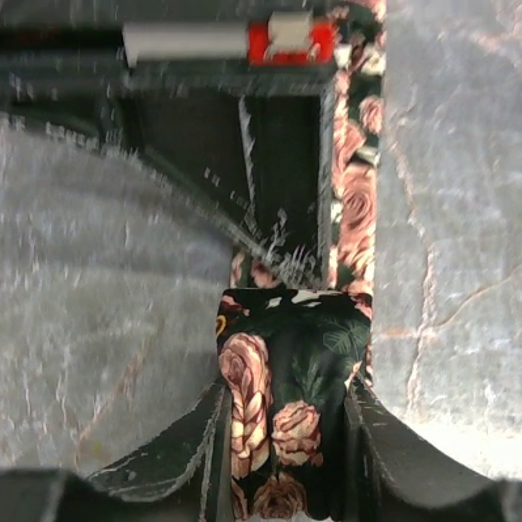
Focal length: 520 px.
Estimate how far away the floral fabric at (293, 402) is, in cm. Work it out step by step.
True span ≈ 5.4 cm
Opposite edges: (293, 289), (293, 513)
Apparent span = 513 - 289 = 224 px
Depth = focal length × true span / apparent span = 520 × 5.4 / 224 = 12.5 cm
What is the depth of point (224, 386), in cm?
12.5
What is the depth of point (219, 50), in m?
0.12
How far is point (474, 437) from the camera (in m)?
0.18
